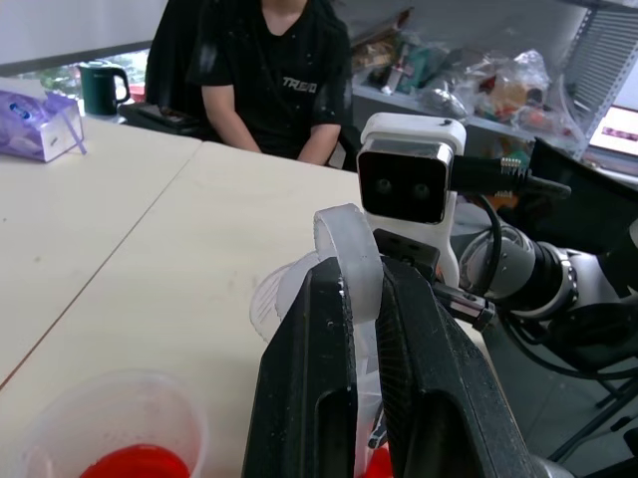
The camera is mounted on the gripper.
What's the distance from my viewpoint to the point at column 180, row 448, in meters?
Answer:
0.222 m, roughly.
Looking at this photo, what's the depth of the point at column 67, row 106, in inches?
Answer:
Looks like 20.5 in.
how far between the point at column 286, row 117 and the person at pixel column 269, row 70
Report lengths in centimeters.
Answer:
About 12.4 cm.
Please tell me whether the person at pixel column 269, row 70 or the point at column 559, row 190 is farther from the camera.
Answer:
The person at pixel column 269, row 70, I'd say.
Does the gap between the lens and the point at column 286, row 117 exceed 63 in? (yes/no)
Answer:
No.
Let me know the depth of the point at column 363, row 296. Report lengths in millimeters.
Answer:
The camera is 92 mm from the point at column 363, row 296.
